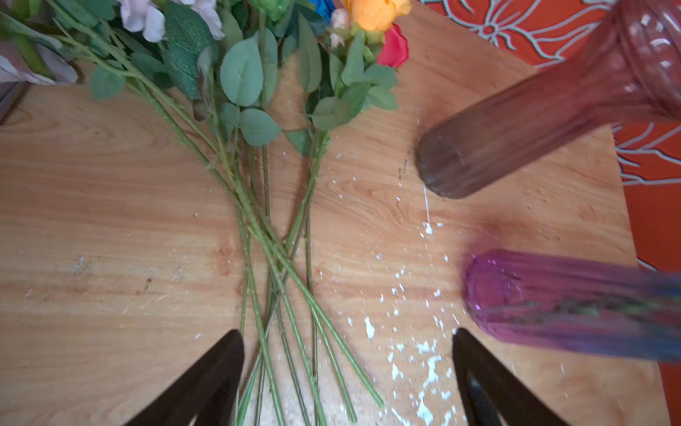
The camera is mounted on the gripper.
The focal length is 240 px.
Copying the photo's arrangement of the red rose at pixel (x=393, y=55) and the brown vase onto a shelf, which side would the brown vase occupy, right or left? Right
If a vertical line swept across the image from right to left, which would it hit last: the brown vase or the red rose at pixel (x=393, y=55)? The red rose
Rebuilding this photo as paper cutout layers, should the brown vase be placed in front of the red rose at pixel (x=393, y=55)? Yes
